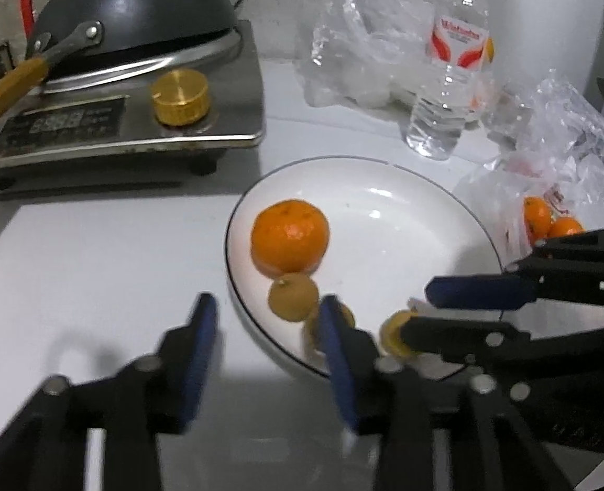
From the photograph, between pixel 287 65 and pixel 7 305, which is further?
pixel 287 65

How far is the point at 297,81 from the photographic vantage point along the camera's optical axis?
448 millimetres

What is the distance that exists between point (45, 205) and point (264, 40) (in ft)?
1.612

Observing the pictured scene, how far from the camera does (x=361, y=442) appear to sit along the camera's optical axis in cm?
13.7

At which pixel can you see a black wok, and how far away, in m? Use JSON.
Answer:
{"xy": [136, 16], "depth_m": 0.229}

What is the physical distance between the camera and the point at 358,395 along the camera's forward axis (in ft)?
0.248

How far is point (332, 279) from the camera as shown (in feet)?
0.642

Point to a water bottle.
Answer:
(450, 58)

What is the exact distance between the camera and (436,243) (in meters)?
0.226

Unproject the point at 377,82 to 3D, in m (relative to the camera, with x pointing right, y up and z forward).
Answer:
(0.098, 0.199, 0.354)

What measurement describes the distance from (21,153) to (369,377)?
264 mm

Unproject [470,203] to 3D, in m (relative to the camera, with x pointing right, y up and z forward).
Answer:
(0.151, 0.035, 0.258)

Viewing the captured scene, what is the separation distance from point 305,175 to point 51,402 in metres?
0.209

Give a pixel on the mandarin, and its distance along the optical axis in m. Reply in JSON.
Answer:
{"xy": [289, 235], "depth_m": 0.166}

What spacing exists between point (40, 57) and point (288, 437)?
0.348m

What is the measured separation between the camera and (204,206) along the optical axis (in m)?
0.238

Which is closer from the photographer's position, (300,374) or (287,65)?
(300,374)

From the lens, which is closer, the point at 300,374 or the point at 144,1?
the point at 300,374

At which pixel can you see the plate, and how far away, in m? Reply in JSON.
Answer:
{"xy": [398, 210], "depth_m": 0.242}

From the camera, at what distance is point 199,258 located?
205 millimetres

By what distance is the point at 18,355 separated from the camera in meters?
0.131
